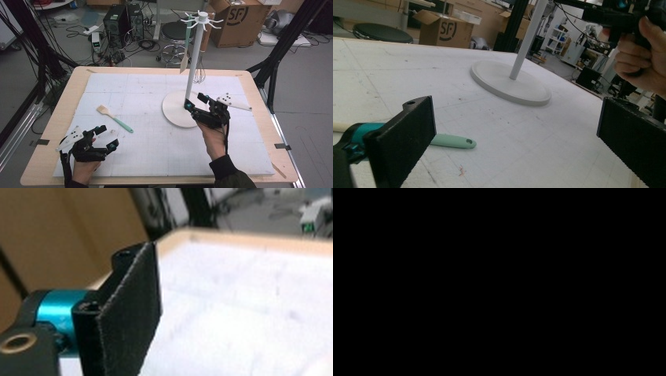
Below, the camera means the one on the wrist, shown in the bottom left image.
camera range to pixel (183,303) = 0.50 m
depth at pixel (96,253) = 2.09 m
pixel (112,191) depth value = 2.09 m
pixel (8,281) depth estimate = 1.89 m
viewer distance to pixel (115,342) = 0.08 m
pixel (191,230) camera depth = 0.77 m
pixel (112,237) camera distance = 2.13 m
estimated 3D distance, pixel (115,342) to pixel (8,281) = 1.96 m
